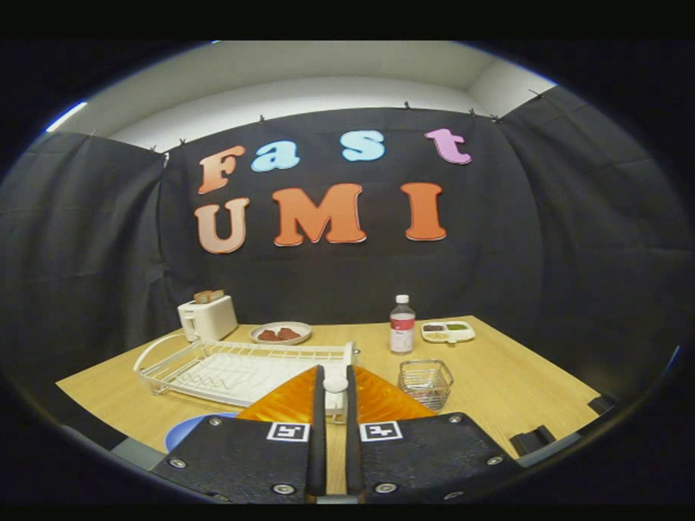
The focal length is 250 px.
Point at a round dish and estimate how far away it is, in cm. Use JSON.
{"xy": [295, 326], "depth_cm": 84.8}
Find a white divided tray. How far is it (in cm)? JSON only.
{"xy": [458, 332], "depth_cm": 64.7}
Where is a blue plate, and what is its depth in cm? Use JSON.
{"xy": [181, 430], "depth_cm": 25.8}
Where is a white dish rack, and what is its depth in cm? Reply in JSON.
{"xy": [221, 372], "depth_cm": 50.8}
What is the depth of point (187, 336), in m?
0.698
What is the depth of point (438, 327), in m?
0.706
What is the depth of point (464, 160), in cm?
76.9
